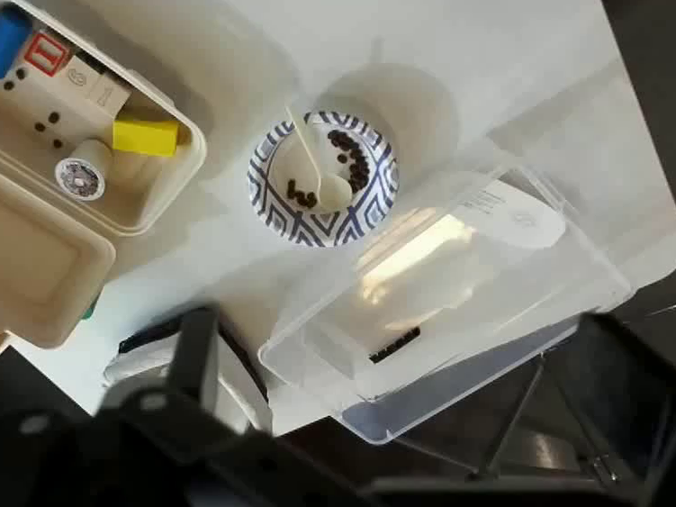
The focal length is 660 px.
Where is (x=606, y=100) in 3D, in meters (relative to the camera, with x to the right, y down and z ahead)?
(0.253, -0.145, 0.666)

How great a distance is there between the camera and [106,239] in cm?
66.9

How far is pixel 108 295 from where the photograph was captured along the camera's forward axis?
77.5 cm

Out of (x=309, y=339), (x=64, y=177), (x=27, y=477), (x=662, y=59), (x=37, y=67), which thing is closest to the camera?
(x=27, y=477)

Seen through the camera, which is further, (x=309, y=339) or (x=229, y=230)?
(x=309, y=339)

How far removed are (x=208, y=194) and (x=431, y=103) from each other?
9.73 inches

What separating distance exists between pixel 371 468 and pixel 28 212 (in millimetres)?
1462

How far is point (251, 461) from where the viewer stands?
0.091 meters

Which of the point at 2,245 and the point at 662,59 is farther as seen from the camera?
the point at 662,59

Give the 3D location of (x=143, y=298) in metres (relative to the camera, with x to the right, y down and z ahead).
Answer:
(-0.236, 0.055, 0.779)

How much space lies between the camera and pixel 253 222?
0.726 m

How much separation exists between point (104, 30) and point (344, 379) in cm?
50.4

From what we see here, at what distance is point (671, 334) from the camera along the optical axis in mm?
1810

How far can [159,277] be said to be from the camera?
0.763m

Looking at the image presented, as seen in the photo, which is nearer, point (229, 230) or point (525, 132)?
point (525, 132)

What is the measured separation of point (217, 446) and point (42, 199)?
2.033 ft

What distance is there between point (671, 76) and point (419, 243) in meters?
0.958

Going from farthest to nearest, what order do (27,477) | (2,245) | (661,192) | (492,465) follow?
(492,465), (661,192), (2,245), (27,477)

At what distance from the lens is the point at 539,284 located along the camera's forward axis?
2.583 feet

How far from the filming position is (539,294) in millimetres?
796

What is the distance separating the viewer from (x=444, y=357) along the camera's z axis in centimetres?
84.8

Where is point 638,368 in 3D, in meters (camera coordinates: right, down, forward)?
(0.059, 0.023, 0.139)

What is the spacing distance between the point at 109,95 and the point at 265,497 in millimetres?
583
